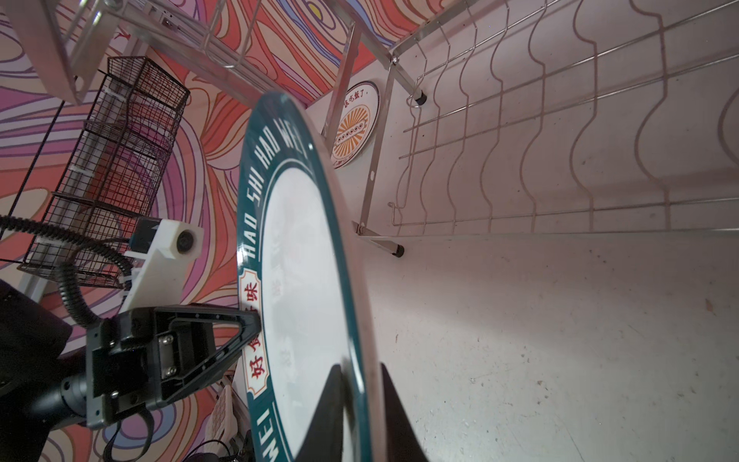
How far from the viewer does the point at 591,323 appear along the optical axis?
20.0cm

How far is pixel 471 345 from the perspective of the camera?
0.257 m

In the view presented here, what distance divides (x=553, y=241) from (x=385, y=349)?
0.701ft

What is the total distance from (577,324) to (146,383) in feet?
1.095

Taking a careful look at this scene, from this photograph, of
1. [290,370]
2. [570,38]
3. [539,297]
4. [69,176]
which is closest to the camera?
[290,370]

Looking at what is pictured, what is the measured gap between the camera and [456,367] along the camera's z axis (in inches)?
10.29

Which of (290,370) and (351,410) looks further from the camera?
(290,370)

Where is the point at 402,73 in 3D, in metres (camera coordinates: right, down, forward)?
(0.067, -0.205, 0.361)

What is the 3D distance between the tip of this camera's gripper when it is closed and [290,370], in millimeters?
89

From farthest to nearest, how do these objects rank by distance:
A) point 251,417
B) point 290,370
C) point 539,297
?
point 539,297, point 251,417, point 290,370

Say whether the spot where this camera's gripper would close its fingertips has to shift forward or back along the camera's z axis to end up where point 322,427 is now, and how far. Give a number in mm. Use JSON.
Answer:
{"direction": "back", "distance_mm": 29}

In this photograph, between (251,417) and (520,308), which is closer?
(251,417)

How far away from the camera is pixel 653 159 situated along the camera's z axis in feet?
0.652

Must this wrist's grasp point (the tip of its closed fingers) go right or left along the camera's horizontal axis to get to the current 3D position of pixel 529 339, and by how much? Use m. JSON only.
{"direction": "right", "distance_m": 0.154}

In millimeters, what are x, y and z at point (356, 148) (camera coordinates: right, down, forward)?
(4, -147, 495)

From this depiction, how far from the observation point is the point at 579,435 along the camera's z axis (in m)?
0.188

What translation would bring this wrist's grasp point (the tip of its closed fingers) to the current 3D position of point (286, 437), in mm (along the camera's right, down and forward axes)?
(-42, 73, 71)

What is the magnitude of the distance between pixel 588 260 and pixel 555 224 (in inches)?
1.47

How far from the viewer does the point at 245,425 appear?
508mm

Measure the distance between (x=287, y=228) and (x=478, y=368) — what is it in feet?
0.725

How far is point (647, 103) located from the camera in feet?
0.688

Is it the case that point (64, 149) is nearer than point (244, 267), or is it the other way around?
point (244, 267)

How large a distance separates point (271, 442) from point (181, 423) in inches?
23.66

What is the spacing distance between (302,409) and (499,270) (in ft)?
0.701

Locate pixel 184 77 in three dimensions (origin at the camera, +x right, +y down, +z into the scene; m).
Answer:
(-0.405, -0.343, 0.620)

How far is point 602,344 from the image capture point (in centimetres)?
19.2

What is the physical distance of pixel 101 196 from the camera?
1.662 ft
